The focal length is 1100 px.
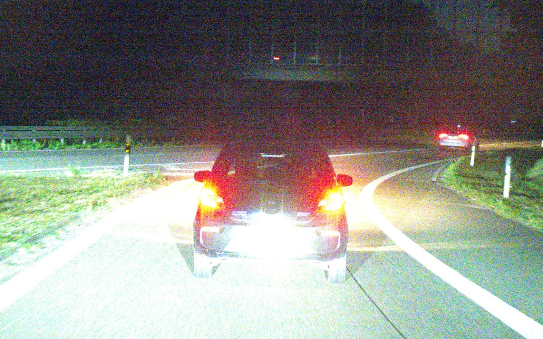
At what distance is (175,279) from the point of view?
11.5 m

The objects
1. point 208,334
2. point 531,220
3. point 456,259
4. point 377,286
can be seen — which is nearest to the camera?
point 208,334

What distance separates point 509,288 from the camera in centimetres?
1192

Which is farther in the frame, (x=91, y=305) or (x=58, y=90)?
(x=58, y=90)

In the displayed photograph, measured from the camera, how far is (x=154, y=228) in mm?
16803

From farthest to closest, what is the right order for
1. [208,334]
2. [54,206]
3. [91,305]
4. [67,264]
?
[54,206] > [67,264] > [91,305] > [208,334]

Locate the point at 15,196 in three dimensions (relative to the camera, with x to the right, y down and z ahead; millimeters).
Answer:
(-5126, 530, 22095)

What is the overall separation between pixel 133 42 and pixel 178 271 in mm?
67226

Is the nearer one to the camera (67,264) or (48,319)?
(48,319)

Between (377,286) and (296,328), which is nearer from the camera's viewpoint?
(296,328)

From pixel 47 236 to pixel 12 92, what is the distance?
60795 millimetres

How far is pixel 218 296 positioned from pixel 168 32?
68.6m

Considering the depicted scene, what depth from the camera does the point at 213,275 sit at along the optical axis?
10755 mm

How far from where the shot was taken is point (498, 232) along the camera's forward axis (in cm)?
1913

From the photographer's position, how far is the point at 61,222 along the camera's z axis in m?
16.2

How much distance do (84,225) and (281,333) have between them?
27.4 ft

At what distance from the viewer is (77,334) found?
837 centimetres

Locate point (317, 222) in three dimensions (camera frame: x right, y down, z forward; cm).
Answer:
(43, 50, 1041)

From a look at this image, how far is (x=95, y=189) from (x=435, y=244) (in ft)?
31.5

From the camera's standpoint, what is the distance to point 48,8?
2682 inches

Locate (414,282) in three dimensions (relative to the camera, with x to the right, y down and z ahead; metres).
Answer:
(1.57, 1.23, 12.17)

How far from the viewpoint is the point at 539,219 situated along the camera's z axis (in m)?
21.7

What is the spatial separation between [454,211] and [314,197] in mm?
14150
